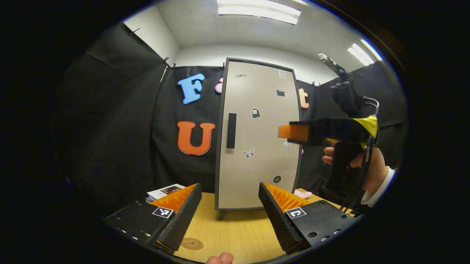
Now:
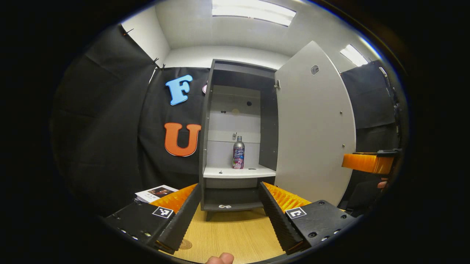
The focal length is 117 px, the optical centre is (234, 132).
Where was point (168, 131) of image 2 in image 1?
[181, 130]
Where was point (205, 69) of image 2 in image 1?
[217, 67]
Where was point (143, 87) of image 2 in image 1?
[154, 86]
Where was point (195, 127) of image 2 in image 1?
[209, 126]
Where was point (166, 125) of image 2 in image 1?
[179, 124]
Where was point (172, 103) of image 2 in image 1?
[184, 102]
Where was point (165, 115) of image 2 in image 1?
[178, 114]
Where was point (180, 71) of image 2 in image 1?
[191, 70]
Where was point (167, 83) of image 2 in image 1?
[179, 82]
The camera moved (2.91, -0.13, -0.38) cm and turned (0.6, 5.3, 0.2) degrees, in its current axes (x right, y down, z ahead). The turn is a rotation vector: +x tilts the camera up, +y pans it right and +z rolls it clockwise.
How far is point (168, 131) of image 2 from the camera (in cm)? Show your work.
Same point in image 1: (181, 130)
Lens distortion: too large to triangulate
Depth by eye ≈ 81.1 cm
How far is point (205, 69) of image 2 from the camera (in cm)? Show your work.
Same point in image 1: (217, 67)
Lens distortion: too large to triangulate
Depth by eye ≈ 105.2 cm
